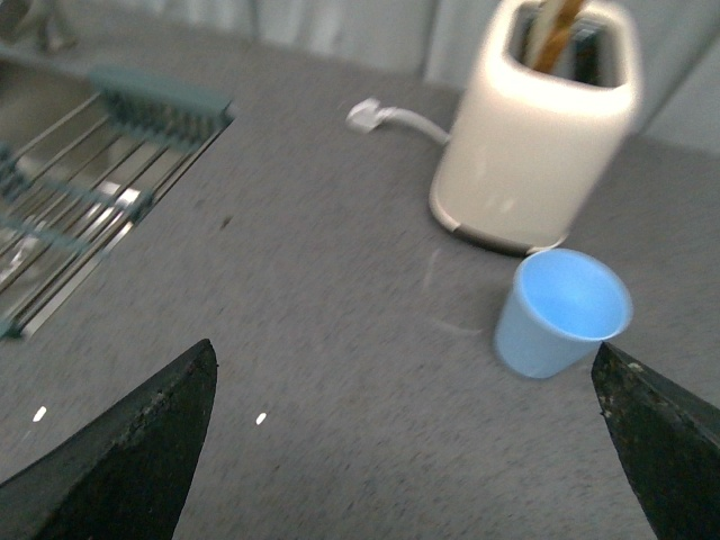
| farther object (the spot at pixel (365, 191) | the spot at pixel (430, 352)) | the spot at pixel (365, 191) |
| the spot at pixel (126, 403) camera depth | 77 mm |
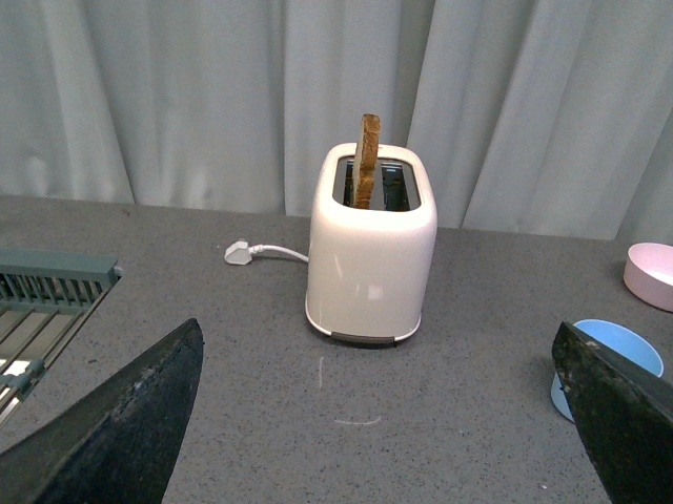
| the spot at pixel (62, 329) camera depth | 557 mm |
